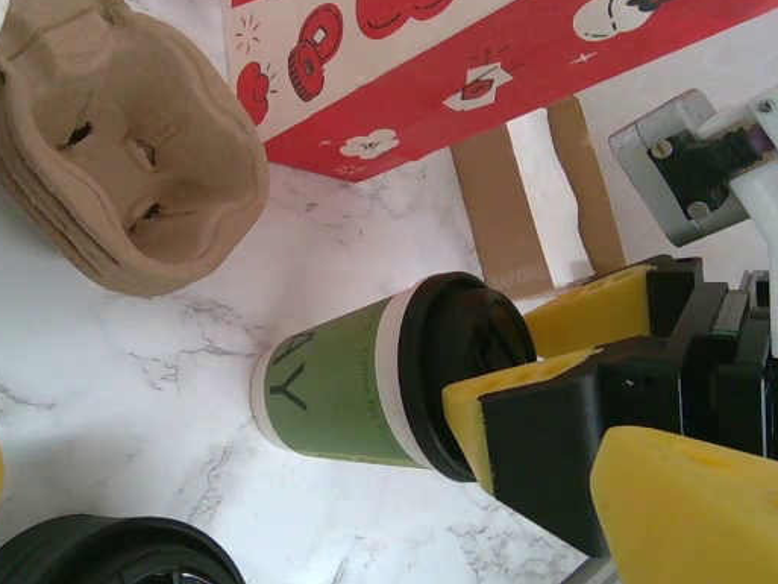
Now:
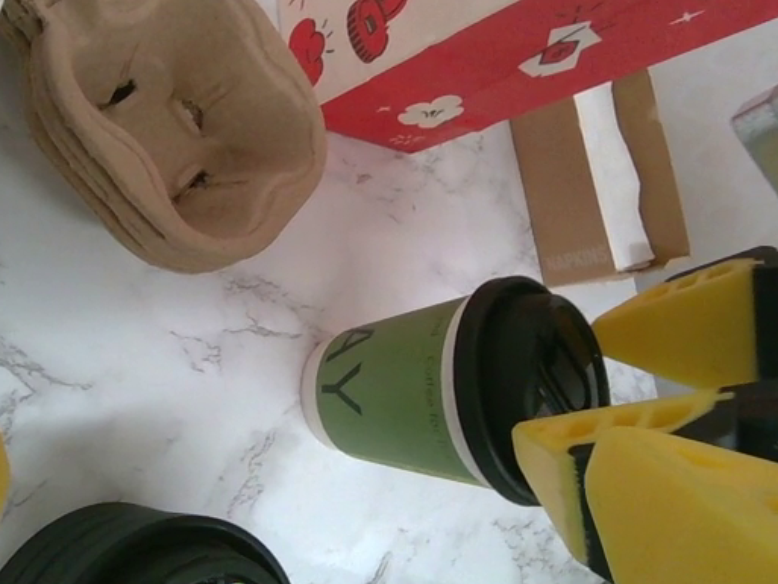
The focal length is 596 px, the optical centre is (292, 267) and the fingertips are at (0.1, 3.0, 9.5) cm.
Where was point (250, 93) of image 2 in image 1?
[198, 131]
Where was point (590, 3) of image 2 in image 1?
[498, 47]
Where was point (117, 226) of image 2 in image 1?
[75, 255]
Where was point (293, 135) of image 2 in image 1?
[238, 168]
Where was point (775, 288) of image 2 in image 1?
[660, 292]
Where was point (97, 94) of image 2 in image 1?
[56, 137]
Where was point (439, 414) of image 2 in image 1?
[375, 400]
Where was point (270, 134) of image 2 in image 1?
[217, 168]
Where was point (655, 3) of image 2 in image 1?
[554, 47]
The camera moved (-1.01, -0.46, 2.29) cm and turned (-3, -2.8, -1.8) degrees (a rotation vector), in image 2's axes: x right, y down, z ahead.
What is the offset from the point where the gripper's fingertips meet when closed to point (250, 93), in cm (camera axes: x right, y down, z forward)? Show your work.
Match in image 1: (198, 131)
Lens distortion: small
Without the rotation = (198, 131) rotated by (3, 2.8, 1.8) degrees = (231, 96)
Shift in x = 231 - 250 = -19 px
Pixels from centre = 231 - 292 = -61 px
Depth = (focal length × move right - pixels from centre × move ahead) / shift = (596 × (-1.01) - (-61) × 2.29) / (-19) = (-601.96 - (-139.69)) / (-19) = -462.27 / (-19) = 24.3 cm
Right of the camera = (x - centre x) × depth / focal length = (250 - 292) × 24.3 / 596 = -1.7 cm
Down from the camera = (y - centre y) × depth / focal length = (93 - 267) × 24.3 / 596 = -7.1 cm
From the fingertips = (right, down, depth) - fingertips = (-1.7, -7.1, 24.3) - (0.1, 3.0, 9.5) = (-1.8, -10.1, 14.8) cm
Would the fingertips close on that exact spot? no
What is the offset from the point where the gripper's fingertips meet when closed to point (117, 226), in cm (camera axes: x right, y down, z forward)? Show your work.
Match in image 1: (75, 255)
Lens distortion: small
Without the rotation = (75, 255) rotated by (3, 2.8, 1.8) degrees = (108, 218)
Shift in x = 108 - 117 = -9 px, too small to triangulate
Depth ≈ 19.9 cm
Right of the camera = (x - centre x) × depth / focal length = (117 - 292) × 19.9 / 596 = -5.8 cm
Down from the camera = (y - centre y) × depth / focal length = (226 - 267) × 19.9 / 596 = -1.4 cm
From the fingertips = (right, down, depth) - fingertips = (-5.8, -1.4, 19.9) - (0.1, 3.0, 9.5) = (-5.9, -4.4, 10.4) cm
Would the fingertips close on that exact spot? no
